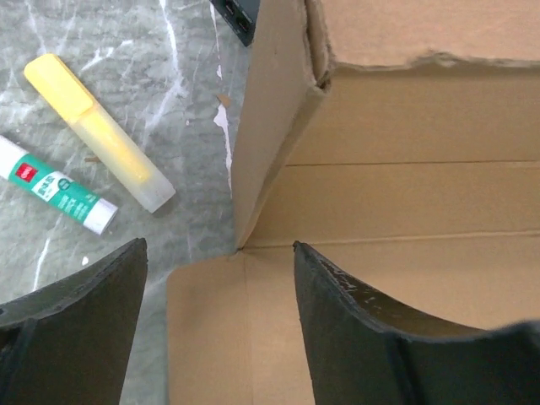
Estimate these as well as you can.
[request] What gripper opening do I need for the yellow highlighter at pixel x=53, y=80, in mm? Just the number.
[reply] 22
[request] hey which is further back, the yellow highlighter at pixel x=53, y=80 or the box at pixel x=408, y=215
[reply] box
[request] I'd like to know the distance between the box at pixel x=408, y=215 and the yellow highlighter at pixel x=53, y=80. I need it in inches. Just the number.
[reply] 10.0
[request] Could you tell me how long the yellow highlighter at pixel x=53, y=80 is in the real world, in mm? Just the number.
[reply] 117
